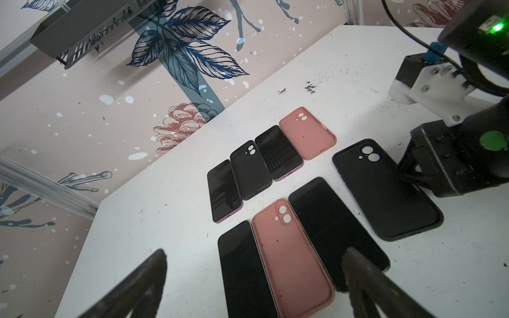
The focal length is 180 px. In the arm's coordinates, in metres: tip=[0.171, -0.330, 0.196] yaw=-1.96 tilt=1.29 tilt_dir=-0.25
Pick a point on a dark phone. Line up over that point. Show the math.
Dark phone: pixel (242, 269)
Going straight down, the gripper lands at: (319, 308)
Gap right in the picture ≈ -0.105 m
Gap up in the picture ≈ 0.050 m
Picture right, in the arm's axes = (cos(yaw), sin(yaw)) = (cos(-1.96), sin(-1.96)) = (-0.379, -0.925)
Picture up, in the arm's axes = (-sin(yaw), cos(yaw)) = (0.925, -0.379)
Move = gap right * picture right + gap up * picture up = -0.105 * (-0.379, -0.925) + 0.050 * (0.925, -0.379) = (0.086, 0.078) m
Goal = tip + move = (0.171, -0.330) + (0.086, 0.078) = (0.257, -0.252) m
Length of the move = sqrt(0.086^2 + 0.078^2) = 0.116 m
Lined up before the move (within 0.02 m)? 0.116 >= 0.02, so no
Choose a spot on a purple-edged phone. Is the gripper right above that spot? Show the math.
Purple-edged phone: pixel (224, 190)
Going straight down, the gripper lands at: (319, 308)
Gap right in the picture ≈ -0.157 m
Gap up in the picture ≈ 0.206 m
Picture right, in the arm's axes = (cos(yaw), sin(yaw)) = (cos(-1.96), sin(-1.96)) = (-0.379, -0.925)
Picture up, in the arm's axes = (-sin(yaw), cos(yaw)) = (0.925, -0.379)
Move = gap right * picture right + gap up * picture up = -0.157 * (-0.379, -0.925) + 0.206 * (0.925, -0.379) = (0.250, 0.067) m
Goal = tip + move = (0.171, -0.330) + (0.250, 0.067) = (0.421, -0.263) m
Length of the move = sqrt(0.250^2 + 0.067^2) = 0.259 m
Lined up (within 0.02 m)? 0.259 >= 0.02, so no
